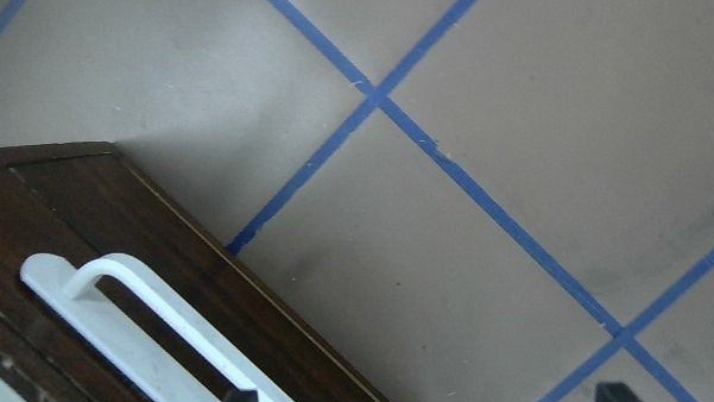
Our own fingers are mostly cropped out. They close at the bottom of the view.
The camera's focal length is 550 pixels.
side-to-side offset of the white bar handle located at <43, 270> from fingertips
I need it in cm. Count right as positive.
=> -16.7
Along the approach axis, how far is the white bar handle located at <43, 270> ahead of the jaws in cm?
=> 8.9
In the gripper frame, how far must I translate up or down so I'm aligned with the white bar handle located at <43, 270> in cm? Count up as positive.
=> 1.6
